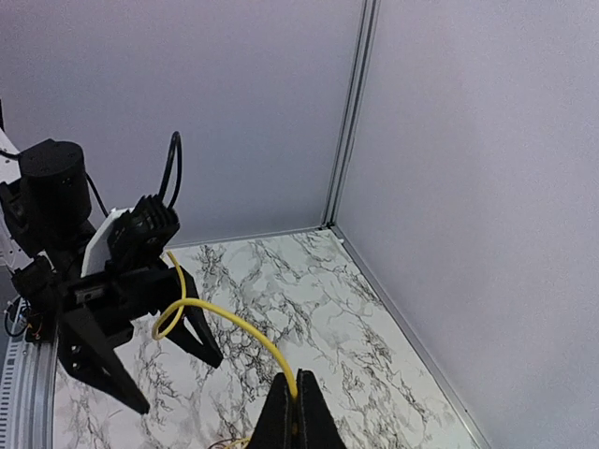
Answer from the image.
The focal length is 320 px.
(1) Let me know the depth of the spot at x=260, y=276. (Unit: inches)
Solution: 28.9
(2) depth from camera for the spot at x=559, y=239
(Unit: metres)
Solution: 0.334
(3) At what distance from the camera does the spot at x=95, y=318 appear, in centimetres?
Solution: 20.7
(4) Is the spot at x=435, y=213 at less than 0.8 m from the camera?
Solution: yep
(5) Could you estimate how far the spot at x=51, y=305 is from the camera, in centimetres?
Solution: 53.3
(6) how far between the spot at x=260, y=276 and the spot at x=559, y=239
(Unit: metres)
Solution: 0.601
